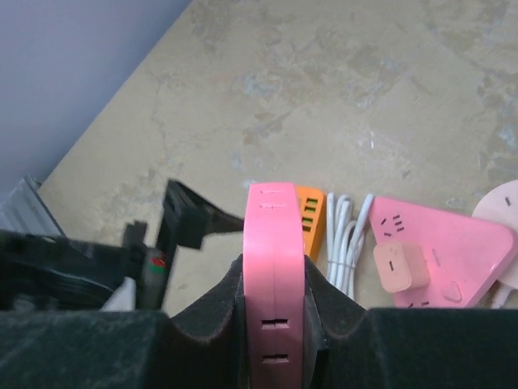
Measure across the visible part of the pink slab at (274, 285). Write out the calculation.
Actual size: about 1.6 cm
Edges: (243, 285), (304, 285)
Size in pixels = 304 - 243 = 61 px
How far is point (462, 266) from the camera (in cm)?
30.6
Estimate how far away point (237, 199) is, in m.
0.467
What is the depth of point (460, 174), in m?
0.379
